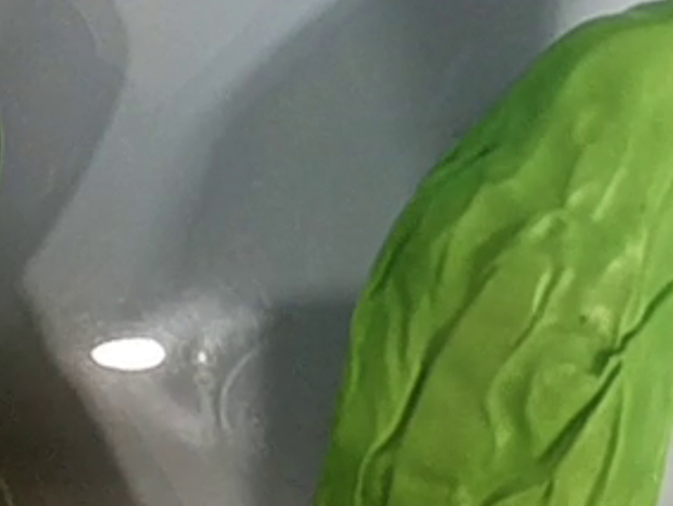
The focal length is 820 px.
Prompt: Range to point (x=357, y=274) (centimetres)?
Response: ~11.4 centimetres.

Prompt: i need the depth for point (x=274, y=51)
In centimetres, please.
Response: ~10.9 centimetres.

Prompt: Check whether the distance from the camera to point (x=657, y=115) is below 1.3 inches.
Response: No.

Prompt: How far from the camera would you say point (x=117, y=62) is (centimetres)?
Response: ~11.1 centimetres.

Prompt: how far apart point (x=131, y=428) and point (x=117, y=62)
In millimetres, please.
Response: ~54 millimetres.

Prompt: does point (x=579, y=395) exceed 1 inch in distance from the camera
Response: Yes.

